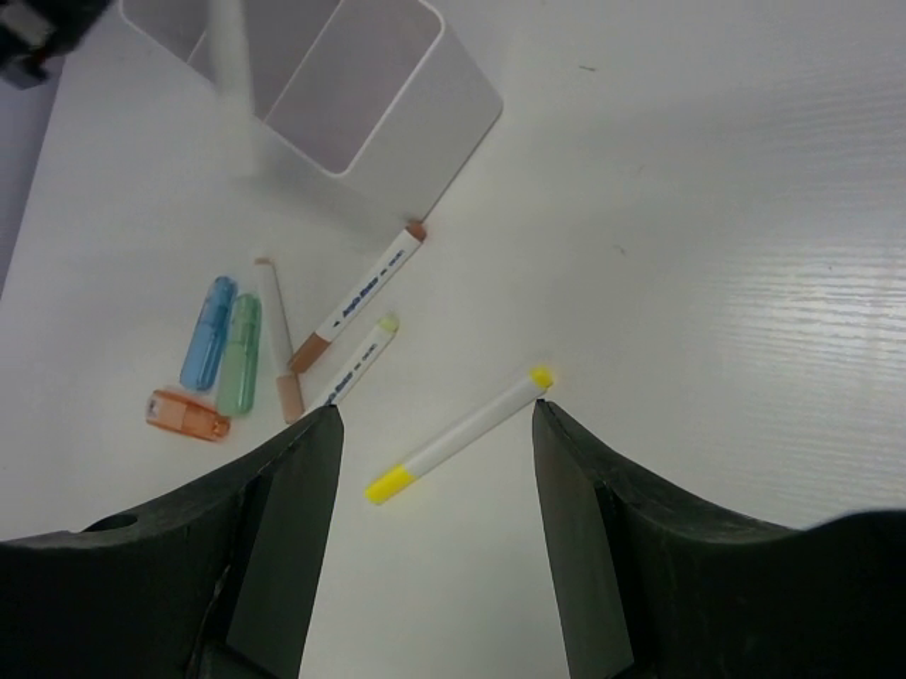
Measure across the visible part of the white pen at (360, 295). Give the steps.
Physical size ≈ 12.3 cm
Edge pixels: (294, 370), (422, 225)
Size in the image = √((422 - 294)² + (370 - 225)²) = 193 px
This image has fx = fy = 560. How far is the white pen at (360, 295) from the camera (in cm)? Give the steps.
Depth = focal length · physical size / size in the image = 560 · 12.3 / 193 = 35.7 cm
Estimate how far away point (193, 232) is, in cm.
45.0
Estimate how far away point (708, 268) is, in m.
0.250
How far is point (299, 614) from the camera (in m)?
0.109
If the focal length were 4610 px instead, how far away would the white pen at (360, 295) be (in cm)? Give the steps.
Depth = focal length · physical size / size in the image = 4610 · 12.3 / 193 = 293.8 cm
